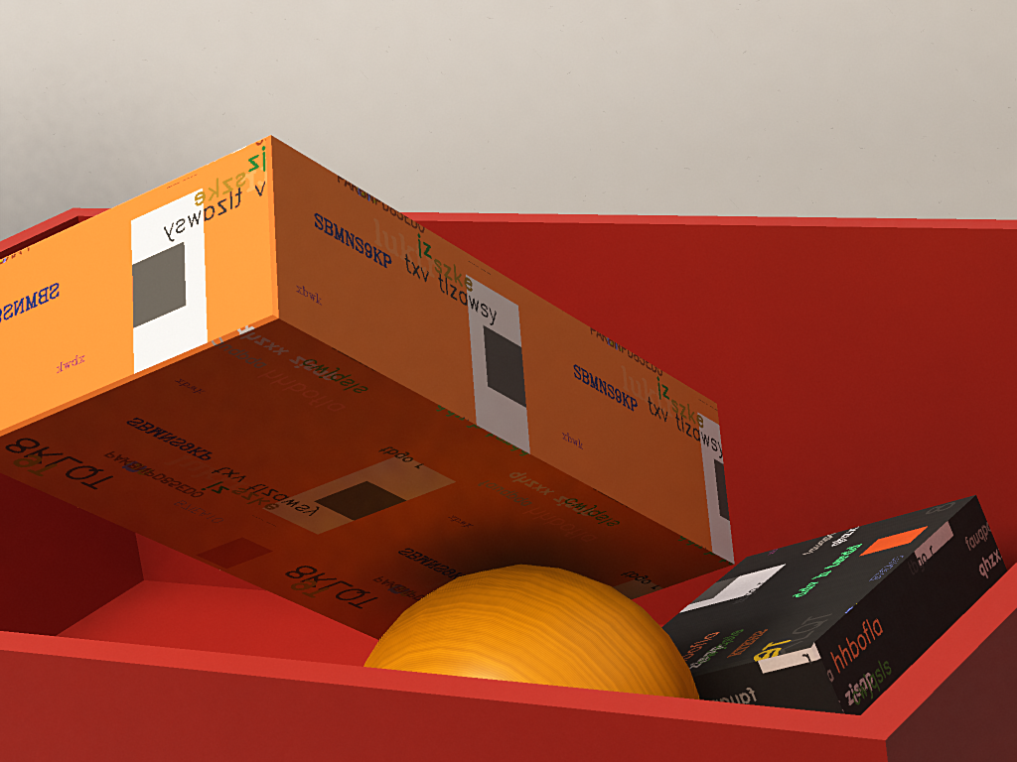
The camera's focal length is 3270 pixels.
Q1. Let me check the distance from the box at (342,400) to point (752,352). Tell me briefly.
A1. approx 22.0 cm

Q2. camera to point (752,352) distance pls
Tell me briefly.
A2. Approximately 87.1 cm.

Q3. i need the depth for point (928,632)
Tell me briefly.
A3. The camera is 78.7 cm from point (928,632).

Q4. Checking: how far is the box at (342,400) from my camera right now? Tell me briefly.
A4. About 67.5 cm.

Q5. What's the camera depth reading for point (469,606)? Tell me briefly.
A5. That's 72.5 cm.

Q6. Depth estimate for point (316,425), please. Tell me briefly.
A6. That's 68.4 cm.

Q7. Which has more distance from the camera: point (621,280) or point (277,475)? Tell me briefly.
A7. Farther: point (621,280)

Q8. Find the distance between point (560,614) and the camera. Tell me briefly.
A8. Around 72.0 cm.

